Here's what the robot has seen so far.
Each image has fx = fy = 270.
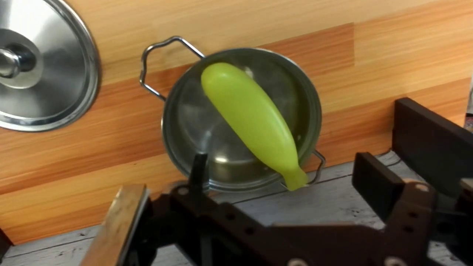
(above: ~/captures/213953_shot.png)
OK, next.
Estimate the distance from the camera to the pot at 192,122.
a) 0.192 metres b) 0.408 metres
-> a
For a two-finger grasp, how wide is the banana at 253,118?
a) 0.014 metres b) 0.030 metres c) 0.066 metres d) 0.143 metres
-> b
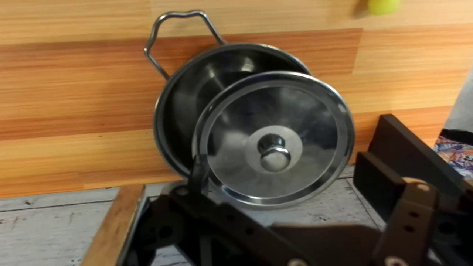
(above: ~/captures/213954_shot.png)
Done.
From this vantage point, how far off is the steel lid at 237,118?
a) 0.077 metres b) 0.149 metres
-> b
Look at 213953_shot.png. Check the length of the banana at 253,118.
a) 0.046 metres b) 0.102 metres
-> b
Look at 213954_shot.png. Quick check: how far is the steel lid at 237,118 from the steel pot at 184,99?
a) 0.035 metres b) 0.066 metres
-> a
